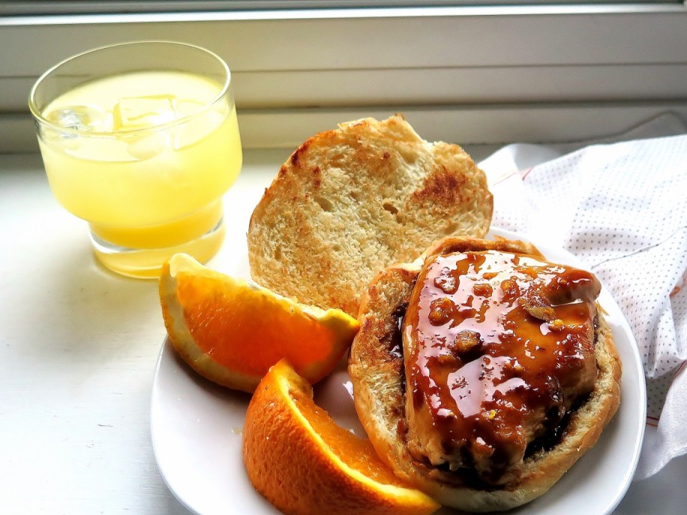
Operator: Judging by the image, how wide do you think the toasted bread crust at [390, 393] is?
A: 1.3 inches
B: 2.3 inches
C: 0.8 inches
D: 3.8 inches
Robot: D: 3.8 inches
Operator: Give me the width of the glass of orange juice at [139, 150], please.
A: 3.3 inches
B: 6.8 inches
C: 1.6 inches
D: 0.8 inches
Robot: A: 3.3 inches
Operator: How far off is the ice cube at [81, 118] from the orange flesh segment at [248, 327]?
A: 5.3 inches
B: 9.5 inches
Robot: A: 5.3 inches
Operator: Is the orange wedge at [246, 327]'s width bigger than 3 inches?
A: No
B: Yes
Robot: A: No
Operator: Does the orange flesh segment at [248, 327] fit in 3 inches of space side to side?
A: No
B: Yes
Robot: B: Yes
Operator: Which one is physically bigger: the orange flesh segment at [248, 327], or the ice cube at [81, 118]?
A: the orange flesh segment
B: the ice cube
Robot: A: the orange flesh segment
Operator: Camera distance of the ice cube at [81, 118]?
A: 19.7 inches
B: 12.7 inches
Robot: A: 19.7 inches
